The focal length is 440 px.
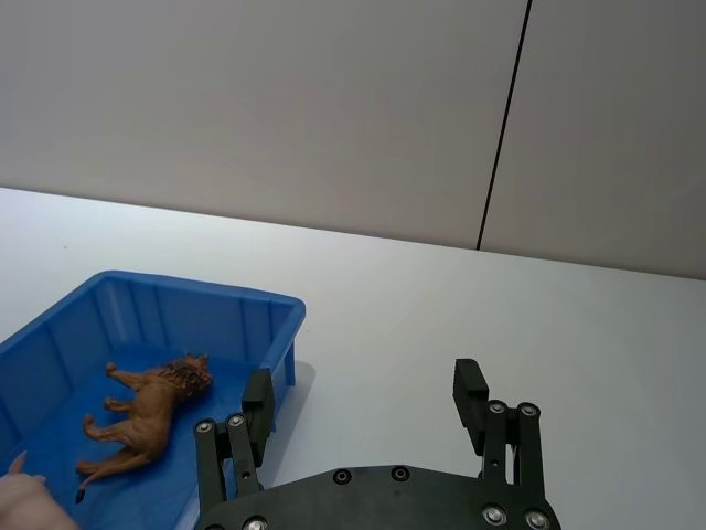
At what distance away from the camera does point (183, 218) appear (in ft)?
2.023

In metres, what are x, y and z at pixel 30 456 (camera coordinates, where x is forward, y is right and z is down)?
(0.288, -0.214, 0.128)

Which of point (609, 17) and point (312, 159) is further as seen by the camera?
point (312, 159)

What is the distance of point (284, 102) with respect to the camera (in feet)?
1.775

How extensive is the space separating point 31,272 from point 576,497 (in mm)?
567

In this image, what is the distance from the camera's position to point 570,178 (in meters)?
0.519

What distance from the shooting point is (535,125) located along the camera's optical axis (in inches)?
19.65

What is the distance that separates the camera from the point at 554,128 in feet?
1.630

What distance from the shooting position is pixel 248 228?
601 millimetres

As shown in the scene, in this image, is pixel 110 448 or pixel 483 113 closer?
pixel 110 448

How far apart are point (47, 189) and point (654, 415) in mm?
821

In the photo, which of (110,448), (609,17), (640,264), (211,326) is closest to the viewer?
(110,448)

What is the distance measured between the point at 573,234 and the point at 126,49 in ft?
2.013

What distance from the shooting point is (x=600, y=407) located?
355mm

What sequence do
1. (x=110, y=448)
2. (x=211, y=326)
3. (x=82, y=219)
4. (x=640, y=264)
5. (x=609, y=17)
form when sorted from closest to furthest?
(x=110, y=448), (x=211, y=326), (x=609, y=17), (x=640, y=264), (x=82, y=219)

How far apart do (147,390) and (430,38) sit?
0.447 metres

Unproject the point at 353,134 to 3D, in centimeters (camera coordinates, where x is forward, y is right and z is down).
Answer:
(54.5, 0.3, -16.5)

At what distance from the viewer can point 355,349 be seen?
40.4 cm

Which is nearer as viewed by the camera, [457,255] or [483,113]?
[483,113]

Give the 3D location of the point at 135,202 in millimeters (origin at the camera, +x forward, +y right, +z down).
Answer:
(650, -325, -95)

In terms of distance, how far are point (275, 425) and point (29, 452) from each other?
164 mm

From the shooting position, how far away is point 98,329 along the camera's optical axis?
355 mm

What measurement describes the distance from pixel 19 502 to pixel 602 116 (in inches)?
23.58
